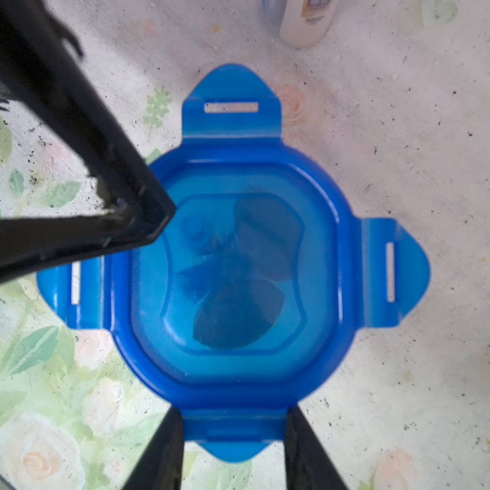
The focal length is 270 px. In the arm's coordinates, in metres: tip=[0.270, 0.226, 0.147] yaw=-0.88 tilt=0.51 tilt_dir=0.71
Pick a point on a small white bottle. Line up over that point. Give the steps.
Small white bottle: at (300, 19)
Spot straight below the gripper: (233, 405)
Offset right in the image: about 0.050 m
Offset up in the image: about 0.228 m
Image right, in the arm's axes = (cos(yaw), sin(yaw)) = (cos(-0.88), sin(-0.88)) = (0.637, -0.771)
Image up, in the arm's axes = (-sin(yaw), cos(yaw)) = (0.771, 0.637)
Move = offset right * image right + offset up * image up = 0.050 * (0.637, -0.771) + 0.228 * (0.771, 0.637) = (0.208, 0.107) m
Goal = tip + move = (0.270, 0.226) + (0.208, 0.107) = (0.478, 0.333) m
Distance to move = sqrt(0.208^2 + 0.107^2) = 0.234 m
Lined up before the move (within 0.02 m)? 0.234 >= 0.02, so no
